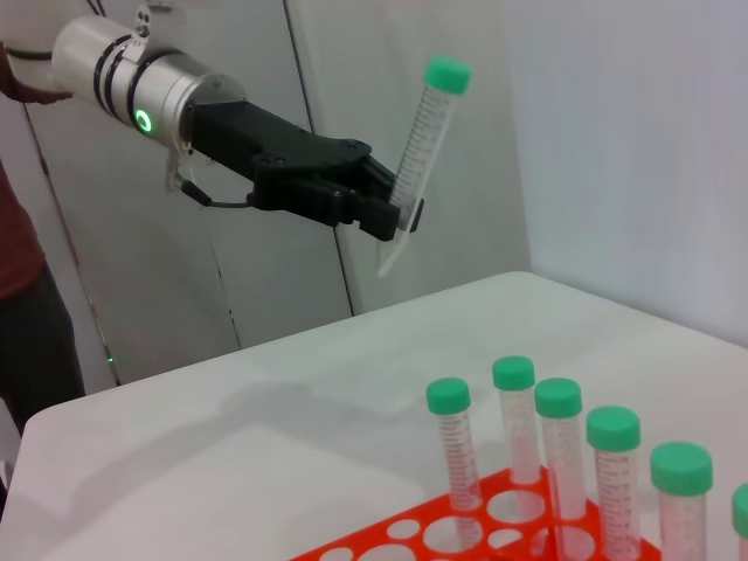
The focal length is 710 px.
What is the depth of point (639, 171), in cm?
69.0
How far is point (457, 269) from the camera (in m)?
1.547
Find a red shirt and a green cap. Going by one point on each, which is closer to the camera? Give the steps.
Red shirt: pixel (21, 256), depth ≈ 122.1 cm
Green cap: pixel (681, 464), depth ≈ 25.8 cm
Depths: 25.8 < 122.1
Answer: green cap
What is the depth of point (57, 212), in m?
2.074
